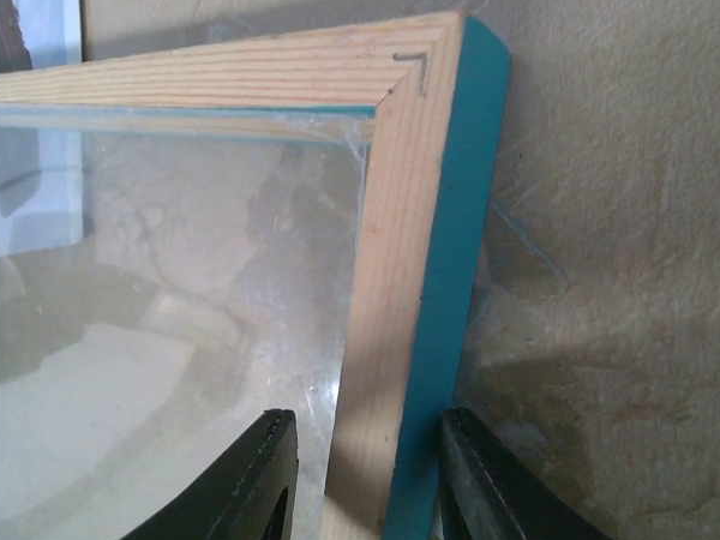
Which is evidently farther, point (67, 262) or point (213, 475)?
point (67, 262)

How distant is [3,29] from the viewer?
25.9 cm

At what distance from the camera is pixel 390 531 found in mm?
84

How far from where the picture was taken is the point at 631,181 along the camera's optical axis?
0.07 meters

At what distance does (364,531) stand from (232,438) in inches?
2.74

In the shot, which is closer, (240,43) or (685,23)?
(685,23)

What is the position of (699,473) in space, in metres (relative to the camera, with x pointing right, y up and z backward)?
(0.052, -0.031, -0.070)

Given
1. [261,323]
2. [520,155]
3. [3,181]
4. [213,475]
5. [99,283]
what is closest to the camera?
[213,475]

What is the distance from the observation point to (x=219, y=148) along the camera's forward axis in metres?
0.14

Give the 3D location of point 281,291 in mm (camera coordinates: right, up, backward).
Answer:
(-21, -6, -127)

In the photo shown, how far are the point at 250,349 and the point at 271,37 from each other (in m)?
0.08

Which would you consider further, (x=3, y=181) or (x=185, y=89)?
(x=3, y=181)

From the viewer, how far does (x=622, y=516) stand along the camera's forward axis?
0.08m

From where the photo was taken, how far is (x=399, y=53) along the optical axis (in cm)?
8.2

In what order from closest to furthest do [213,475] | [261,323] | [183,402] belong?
1. [213,475]
2. [261,323]
3. [183,402]

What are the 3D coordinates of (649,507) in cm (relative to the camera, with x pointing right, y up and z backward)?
(4.7, -3.8, -7.4)

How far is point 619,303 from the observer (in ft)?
0.25

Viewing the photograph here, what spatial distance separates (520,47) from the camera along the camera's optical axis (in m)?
0.09

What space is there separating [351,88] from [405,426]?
0.06m

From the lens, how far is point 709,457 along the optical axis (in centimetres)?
6.9

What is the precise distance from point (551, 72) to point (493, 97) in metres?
0.01

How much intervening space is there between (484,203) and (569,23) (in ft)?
0.11

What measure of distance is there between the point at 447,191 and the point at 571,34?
0.04 meters
